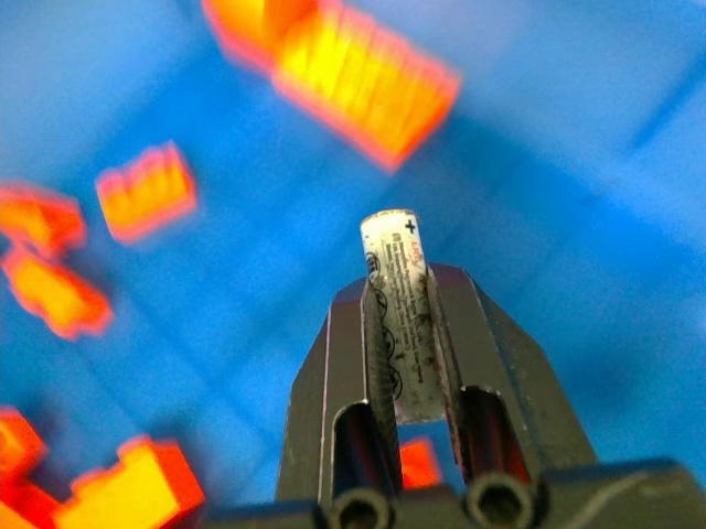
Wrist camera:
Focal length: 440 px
1. If I'm looking through this camera, how far away is the battery at column 397, row 310? Give it in centimetres.
9.7 cm.
2. Checking: how far is the point at column 228, row 492 from my camera right now? Give it in centimetres.
13.8 cm.
3. what depth is the point at column 446, row 137 at
Give it in centimetres.
15.7 cm.
4. If I drew a straight line from the battery at column 397, row 310 to the point at column 404, row 117, how long would it be? Give it in centimetres.
8.5 cm.
5. Camera distance of the point at column 186, row 203? Give it in centimetres.
16.5 cm.
6. Which is more close to camera, the point at column 546, row 116 or the point at column 392, row 246?
The point at column 392, row 246.
7. how far is it the point at column 392, row 246 to the point at column 169, row 430
Give it in centimetres.
10.2 cm.
